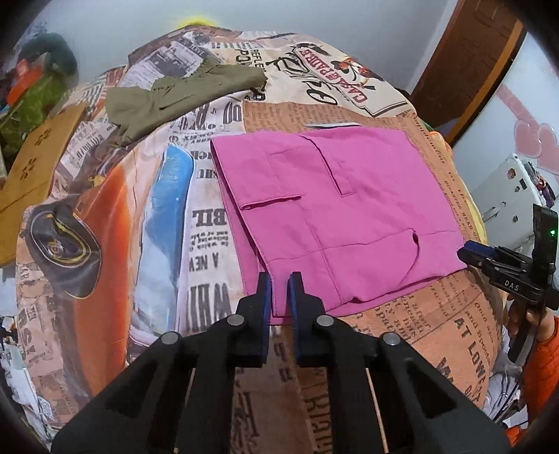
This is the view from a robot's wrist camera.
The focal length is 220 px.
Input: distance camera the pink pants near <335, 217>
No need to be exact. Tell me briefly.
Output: The depth is 17 cm.
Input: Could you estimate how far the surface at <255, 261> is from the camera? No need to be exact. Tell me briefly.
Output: I'd estimate 14 cm.
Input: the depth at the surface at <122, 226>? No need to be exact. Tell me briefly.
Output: About 20 cm from the camera.
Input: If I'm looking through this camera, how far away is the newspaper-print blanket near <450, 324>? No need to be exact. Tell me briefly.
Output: Roughly 12 cm.
